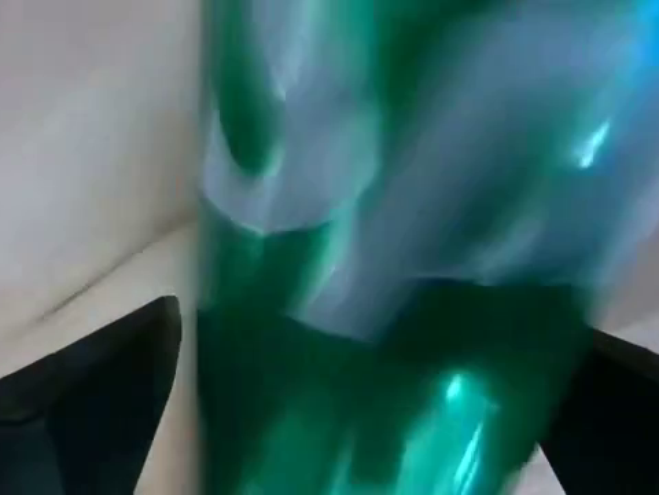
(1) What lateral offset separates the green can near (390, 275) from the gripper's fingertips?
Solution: Centering the tool tip on the green can near (390, 275) calls for a sideways translation of 0.4 inches right.
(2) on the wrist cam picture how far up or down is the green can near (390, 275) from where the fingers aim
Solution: In the wrist view, the vertical jog that puts the tool tip in line with the green can near (390, 275) is 0.4 inches up.
